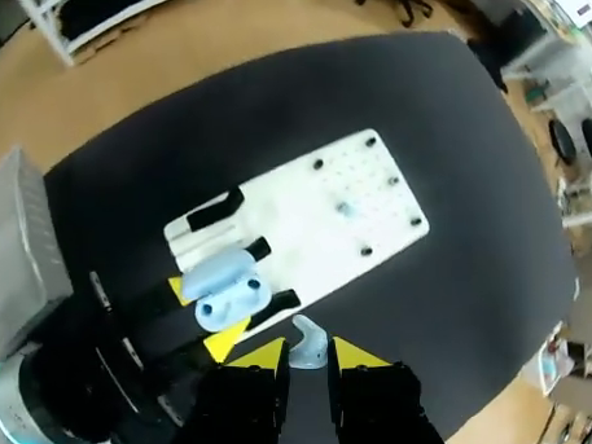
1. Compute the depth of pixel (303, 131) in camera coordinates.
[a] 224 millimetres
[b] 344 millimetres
b
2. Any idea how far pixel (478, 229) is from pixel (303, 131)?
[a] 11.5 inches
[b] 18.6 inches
a
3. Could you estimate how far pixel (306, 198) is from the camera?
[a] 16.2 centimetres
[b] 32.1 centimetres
b
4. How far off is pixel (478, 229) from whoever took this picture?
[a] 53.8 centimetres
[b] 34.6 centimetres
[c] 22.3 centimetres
b
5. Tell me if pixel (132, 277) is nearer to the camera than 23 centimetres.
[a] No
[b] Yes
a
